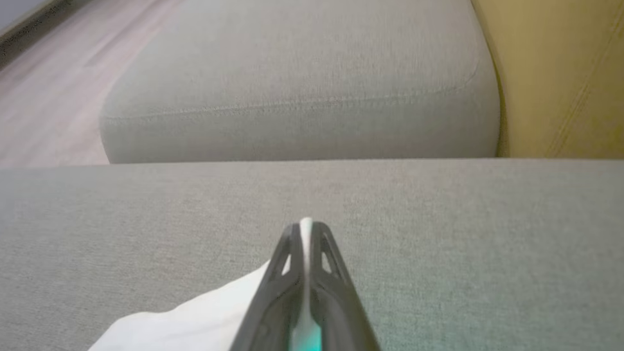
distance the point at (42, 131) and the point at (472, 126)
I need it in cm.
149.3 cm
Distance between the point at (51, 243) and the point at (200, 50) please
I need it in cm.
32.9 cm
distance the point at (620, 206) and the point at (71, 92)
I need it in cm.
177.1 cm
From where this photo was taken, how far away is the point at (348, 221), in cm?
20.0 cm
What's the range from the camera to the point at (620, 206), in cm?
18.2 cm
How far off is the point at (472, 126) from whoever took this picture, in cm?
36.9 cm
